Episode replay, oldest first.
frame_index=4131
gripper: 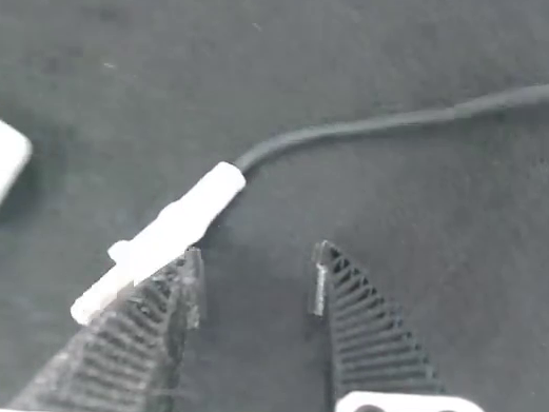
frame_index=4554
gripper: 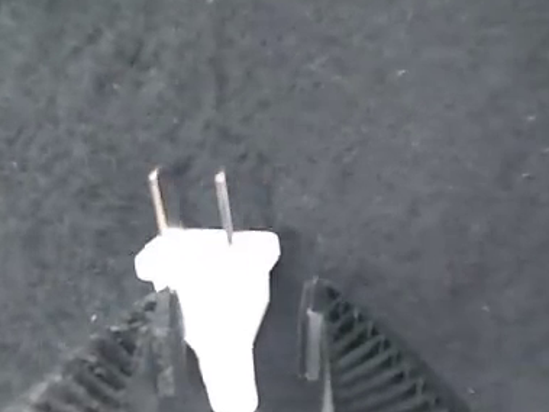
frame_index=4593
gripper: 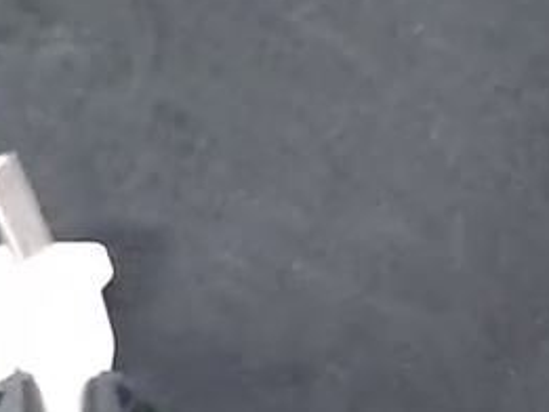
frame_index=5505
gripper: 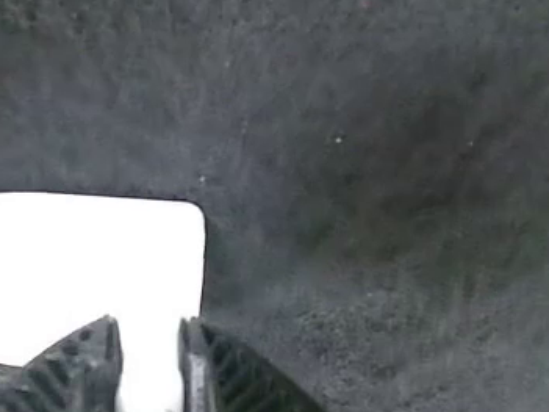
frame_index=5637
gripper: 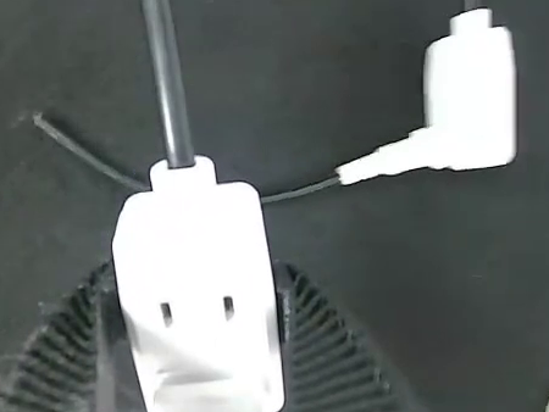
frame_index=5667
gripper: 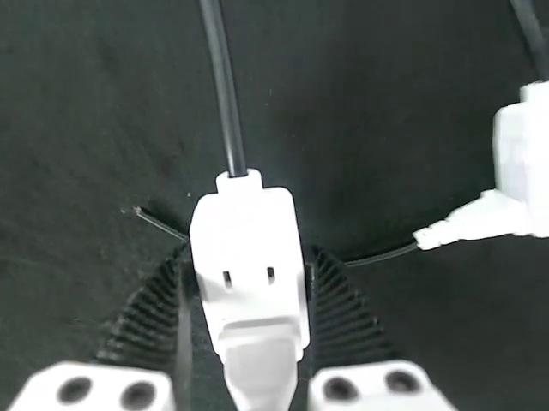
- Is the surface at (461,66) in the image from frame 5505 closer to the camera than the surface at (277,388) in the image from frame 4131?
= Yes.
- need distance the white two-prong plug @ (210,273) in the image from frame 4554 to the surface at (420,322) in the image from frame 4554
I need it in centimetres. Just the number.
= 4.5
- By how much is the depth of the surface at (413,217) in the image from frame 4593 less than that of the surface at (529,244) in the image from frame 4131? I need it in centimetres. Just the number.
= 2.6
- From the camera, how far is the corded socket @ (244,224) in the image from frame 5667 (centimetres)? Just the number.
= 11.1
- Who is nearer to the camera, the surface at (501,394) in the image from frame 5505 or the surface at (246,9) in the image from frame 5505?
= surface at (246,9) in the image from frame 5505
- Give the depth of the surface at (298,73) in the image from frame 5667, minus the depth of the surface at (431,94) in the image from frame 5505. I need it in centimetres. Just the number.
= 3.8
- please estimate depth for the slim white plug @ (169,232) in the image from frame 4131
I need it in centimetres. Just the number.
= 12.5
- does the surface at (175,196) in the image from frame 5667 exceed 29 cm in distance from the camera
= No.
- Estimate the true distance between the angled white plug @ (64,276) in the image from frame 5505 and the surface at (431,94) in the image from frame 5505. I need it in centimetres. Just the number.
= 7.0
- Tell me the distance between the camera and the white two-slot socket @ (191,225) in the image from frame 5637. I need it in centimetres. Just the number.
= 11.1
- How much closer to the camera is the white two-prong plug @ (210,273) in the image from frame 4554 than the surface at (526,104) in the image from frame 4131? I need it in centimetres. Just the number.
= 3.2
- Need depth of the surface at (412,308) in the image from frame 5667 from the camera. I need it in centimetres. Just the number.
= 18.3
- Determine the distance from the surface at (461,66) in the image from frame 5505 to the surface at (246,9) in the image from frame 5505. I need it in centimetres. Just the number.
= 3.5
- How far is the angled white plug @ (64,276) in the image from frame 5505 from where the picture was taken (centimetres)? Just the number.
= 12.5
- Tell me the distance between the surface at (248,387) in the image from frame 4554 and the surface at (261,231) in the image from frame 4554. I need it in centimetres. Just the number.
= 2.9
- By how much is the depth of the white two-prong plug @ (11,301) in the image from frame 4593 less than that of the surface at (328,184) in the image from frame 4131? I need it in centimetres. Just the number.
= 2.3
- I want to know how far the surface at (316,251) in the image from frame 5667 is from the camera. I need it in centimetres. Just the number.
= 12.4
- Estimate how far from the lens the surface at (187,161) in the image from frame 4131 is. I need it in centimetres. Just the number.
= 12.7
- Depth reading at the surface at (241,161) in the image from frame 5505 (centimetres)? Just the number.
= 12.4
